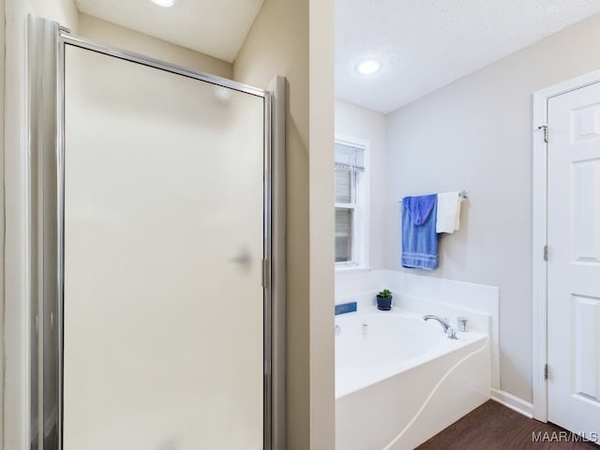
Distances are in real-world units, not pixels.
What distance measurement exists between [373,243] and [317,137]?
1.95 meters

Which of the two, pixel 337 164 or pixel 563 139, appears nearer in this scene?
pixel 563 139

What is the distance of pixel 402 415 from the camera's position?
4.76 feet

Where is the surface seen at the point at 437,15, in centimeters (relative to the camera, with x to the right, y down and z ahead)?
(78, -119, 151)

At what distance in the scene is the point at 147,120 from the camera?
940 millimetres

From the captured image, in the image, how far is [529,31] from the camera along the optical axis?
5.42 ft

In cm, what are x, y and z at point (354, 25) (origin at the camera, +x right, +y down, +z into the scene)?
(33, -120, 161)

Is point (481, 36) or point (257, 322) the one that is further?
point (481, 36)

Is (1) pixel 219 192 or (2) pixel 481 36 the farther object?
(2) pixel 481 36

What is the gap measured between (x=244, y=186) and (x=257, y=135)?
0.23m

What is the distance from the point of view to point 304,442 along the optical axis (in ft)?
3.36

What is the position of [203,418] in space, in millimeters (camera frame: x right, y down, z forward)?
(-374, 753, 1038)

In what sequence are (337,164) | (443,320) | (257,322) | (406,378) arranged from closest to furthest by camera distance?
(257,322), (406,378), (443,320), (337,164)

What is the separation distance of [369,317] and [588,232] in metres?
1.59

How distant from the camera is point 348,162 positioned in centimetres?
265

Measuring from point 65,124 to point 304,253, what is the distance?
0.87 m

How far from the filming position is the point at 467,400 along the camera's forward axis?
5.91ft

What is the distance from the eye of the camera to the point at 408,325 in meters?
2.38

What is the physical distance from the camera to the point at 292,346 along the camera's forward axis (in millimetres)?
1111

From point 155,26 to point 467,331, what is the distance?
3020mm

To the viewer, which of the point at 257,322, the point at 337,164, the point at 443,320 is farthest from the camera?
the point at 337,164

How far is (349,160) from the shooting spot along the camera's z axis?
2.65 meters

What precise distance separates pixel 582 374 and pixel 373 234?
168 centimetres
